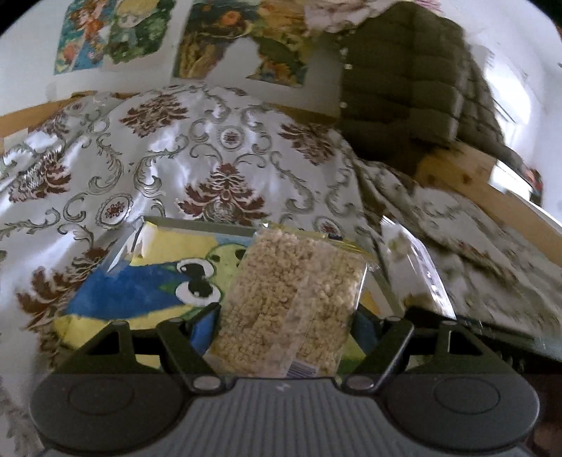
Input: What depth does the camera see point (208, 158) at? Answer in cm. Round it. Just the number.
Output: 50
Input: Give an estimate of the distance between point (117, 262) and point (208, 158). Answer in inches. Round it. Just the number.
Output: 12
